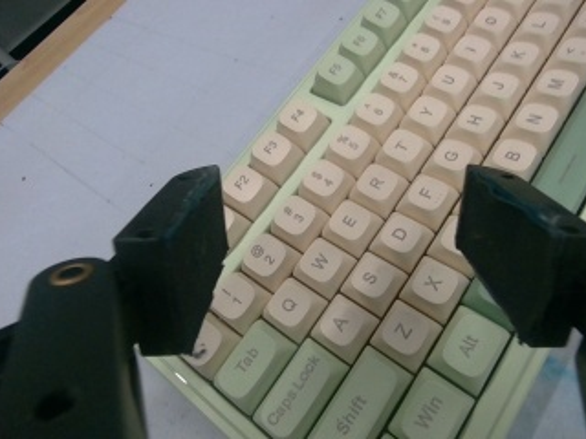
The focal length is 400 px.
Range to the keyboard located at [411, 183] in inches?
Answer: 6.0 inches
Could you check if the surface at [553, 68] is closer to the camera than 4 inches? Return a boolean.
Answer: False
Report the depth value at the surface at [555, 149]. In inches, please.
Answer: 5.4 inches
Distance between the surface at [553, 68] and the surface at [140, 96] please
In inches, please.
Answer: 9.6 inches
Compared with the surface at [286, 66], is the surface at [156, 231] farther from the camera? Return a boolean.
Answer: False
